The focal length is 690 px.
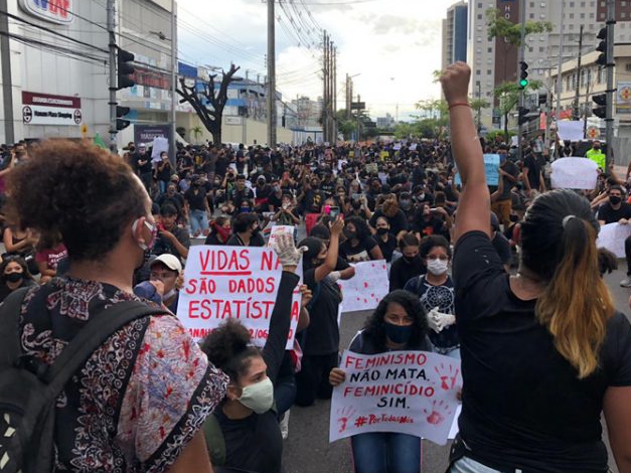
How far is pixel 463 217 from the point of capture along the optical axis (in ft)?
7.28

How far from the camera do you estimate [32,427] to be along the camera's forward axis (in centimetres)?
155

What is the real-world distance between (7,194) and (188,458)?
2.63ft

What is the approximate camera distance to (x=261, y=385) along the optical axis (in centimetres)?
349

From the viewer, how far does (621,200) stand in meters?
11.0

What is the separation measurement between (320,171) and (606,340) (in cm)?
2282

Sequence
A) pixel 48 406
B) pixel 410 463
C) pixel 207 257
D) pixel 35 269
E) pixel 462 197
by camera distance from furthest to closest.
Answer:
pixel 35 269 → pixel 207 257 → pixel 410 463 → pixel 462 197 → pixel 48 406

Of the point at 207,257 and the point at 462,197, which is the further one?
the point at 207,257

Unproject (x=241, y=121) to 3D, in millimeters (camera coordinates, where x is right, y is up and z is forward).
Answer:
(-8260, 12796, 77211)

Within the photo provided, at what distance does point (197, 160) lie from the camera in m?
31.6

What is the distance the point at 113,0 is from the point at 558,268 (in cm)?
2031

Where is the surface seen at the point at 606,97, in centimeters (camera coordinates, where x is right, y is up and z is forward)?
(679, 325, 1607)

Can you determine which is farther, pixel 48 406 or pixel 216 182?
pixel 216 182

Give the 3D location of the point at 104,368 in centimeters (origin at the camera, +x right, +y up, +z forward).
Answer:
(-47, -30, 157)

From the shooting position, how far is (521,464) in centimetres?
200

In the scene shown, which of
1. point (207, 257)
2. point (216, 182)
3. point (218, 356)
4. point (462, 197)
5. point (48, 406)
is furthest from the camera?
point (216, 182)

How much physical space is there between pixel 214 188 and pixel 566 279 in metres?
21.3

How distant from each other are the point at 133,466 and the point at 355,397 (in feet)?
10.2

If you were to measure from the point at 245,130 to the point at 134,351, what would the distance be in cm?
7821

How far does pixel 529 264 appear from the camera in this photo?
206 cm

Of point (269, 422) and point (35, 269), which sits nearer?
point (269, 422)

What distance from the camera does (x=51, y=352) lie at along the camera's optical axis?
163 centimetres

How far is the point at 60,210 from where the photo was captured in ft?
5.62
